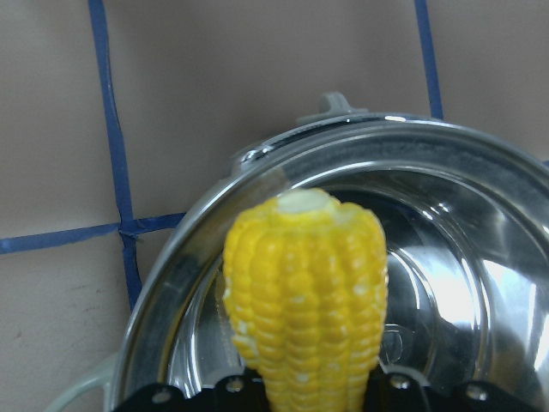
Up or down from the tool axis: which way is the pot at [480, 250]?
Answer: up
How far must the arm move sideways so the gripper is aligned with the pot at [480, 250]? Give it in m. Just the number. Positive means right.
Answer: 0.108
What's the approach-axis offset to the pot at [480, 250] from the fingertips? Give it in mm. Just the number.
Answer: 80
